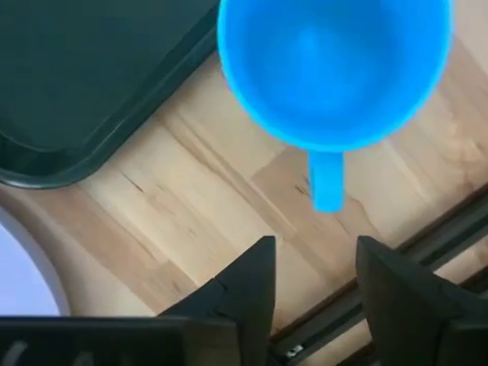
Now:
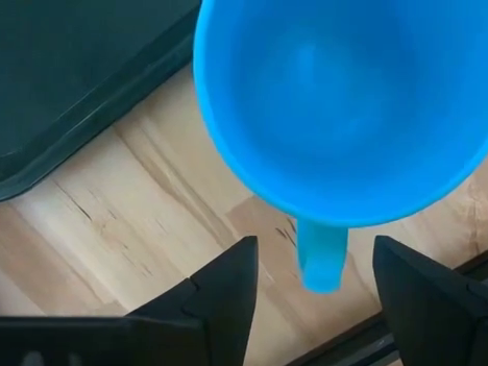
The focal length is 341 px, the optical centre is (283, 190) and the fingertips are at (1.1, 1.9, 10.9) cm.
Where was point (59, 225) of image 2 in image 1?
[118, 199]
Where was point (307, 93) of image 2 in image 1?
[307, 68]
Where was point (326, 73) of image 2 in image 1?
[322, 49]
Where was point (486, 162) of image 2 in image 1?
[466, 109]
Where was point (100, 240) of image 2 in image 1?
[152, 209]
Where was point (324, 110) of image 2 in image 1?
[323, 80]
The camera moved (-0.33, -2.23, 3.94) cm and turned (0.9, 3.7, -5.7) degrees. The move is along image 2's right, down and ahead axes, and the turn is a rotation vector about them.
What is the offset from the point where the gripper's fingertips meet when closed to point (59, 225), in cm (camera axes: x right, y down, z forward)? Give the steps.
Same point in image 1: (118, 199)
Lens distortion: small
With the camera's turn undone = (118, 199) rotated by (-0.9, -3.7, 5.7) degrees = (90, 187)
Parallax in y = 187 - 225 = -38 px
Pixels from centre = 187 - 190 = -3 px
Depth = (focal length * move down - pixels from centre * move ahead) / parallax = (341 * (-2.23) - (-3) * 3.94) / (-38) = (-760.43 - (-11.82)) / (-38) = -748.61 / (-38) = 19.7 cm
Right of the camera: about -13.1 cm
Down from the camera: about 2.1 cm
From the fingertips = (right, down, depth) - fingertips = (-13.1, 2.1, 19.7) - (1.1, 1.9, 10.9) = (-14.2, 0.2, 8.8) cm
Between the fingers? no
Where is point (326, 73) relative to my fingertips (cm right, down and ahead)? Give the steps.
Same point in image 1: (322, 49)
Lens distortion: small
With the camera's turn undone = (322, 49) rotated by (-0.9, -3.7, 5.7) degrees = (313, 60)
Parallax in x = 313 - 326 = -13 px
Pixels from centre = 313 - 283 = 30 px
Depth = (focal length * move right - pixels from centre * move ahead) / parallax = (341 * (-0.33) - 30 * 3.94) / (-13) = (-112.53 - 118.2) / (-13) = -230.73 / (-13) = 17.7 cm
Right of the camera = (x - centre x) * depth / focal length = (326 - 283) * 17.7 / 341 = 2.2 cm
Down from the camera = (y - centre y) * depth / focal length = (73 - 190) * 17.7 / 341 = -6.1 cm
From the fingertips = (right, down, depth) - fingertips = (2.2, -6.1, 17.7) - (1.1, 1.9, 10.9) = (1.1, -8.0, 6.8) cm
Between the fingers? no
